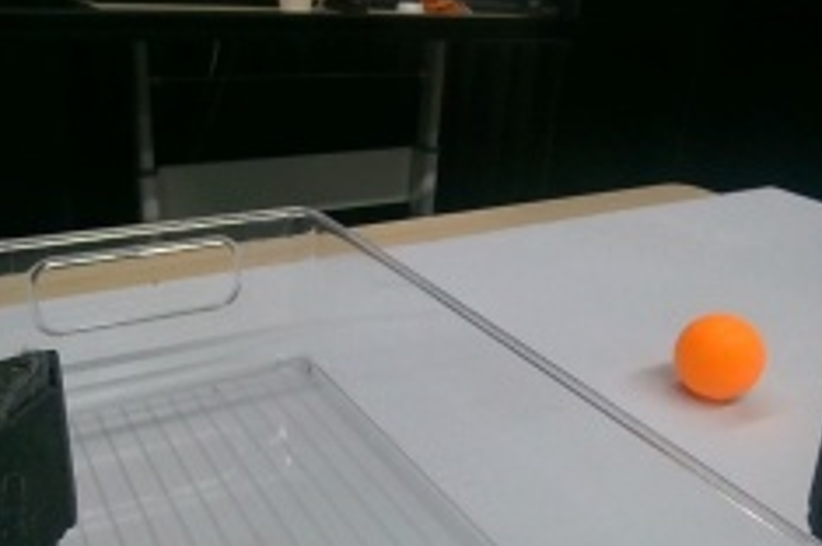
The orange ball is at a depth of 0.349 metres.
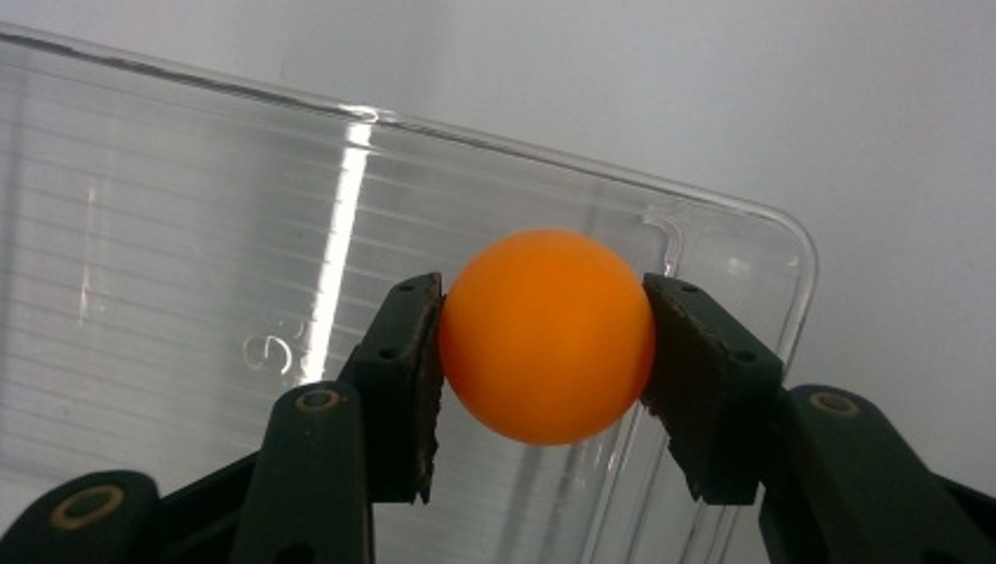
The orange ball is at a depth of 0.077 metres.
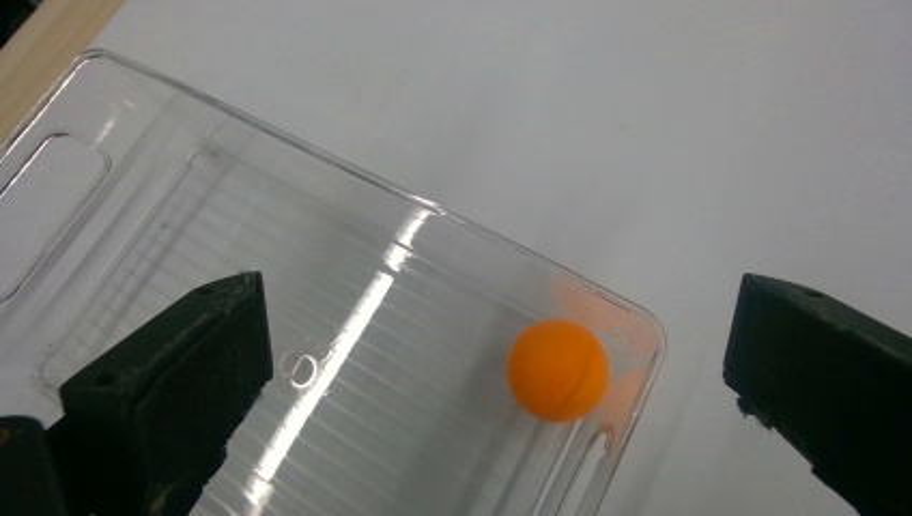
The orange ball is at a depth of 0.177 metres.
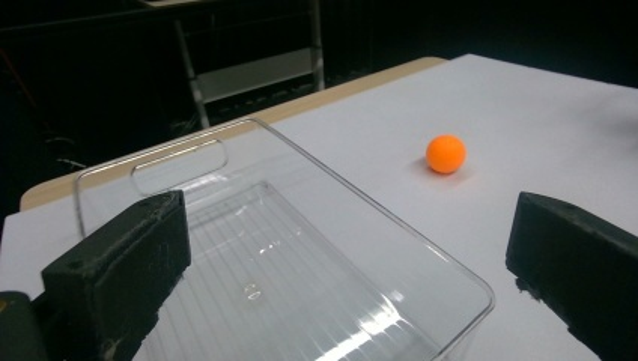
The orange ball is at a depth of 0.337 metres.
